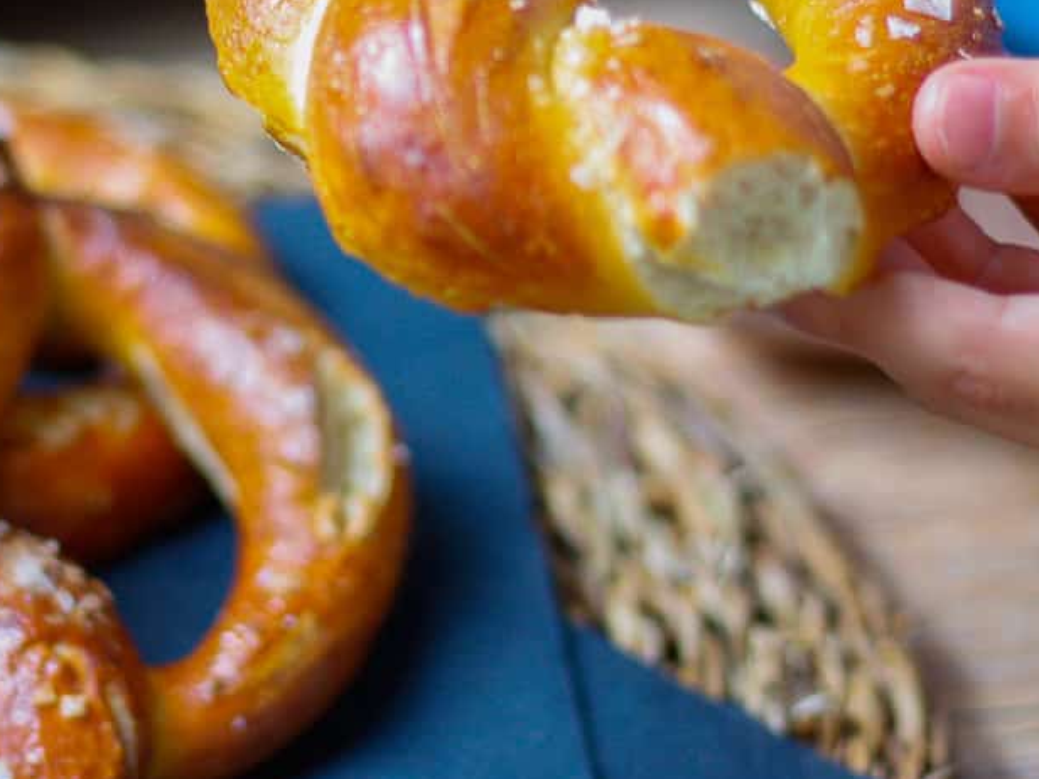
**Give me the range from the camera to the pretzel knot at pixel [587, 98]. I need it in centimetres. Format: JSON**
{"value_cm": 35.7}

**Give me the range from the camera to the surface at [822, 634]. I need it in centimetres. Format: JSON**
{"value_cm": 49.3}

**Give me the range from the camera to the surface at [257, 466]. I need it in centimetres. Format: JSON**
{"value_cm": 47.9}

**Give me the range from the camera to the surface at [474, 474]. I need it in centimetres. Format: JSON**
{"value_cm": 52.8}

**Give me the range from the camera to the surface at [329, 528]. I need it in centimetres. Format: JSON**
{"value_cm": 46.9}

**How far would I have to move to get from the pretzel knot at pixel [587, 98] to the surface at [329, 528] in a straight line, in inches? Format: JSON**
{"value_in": 5.3}

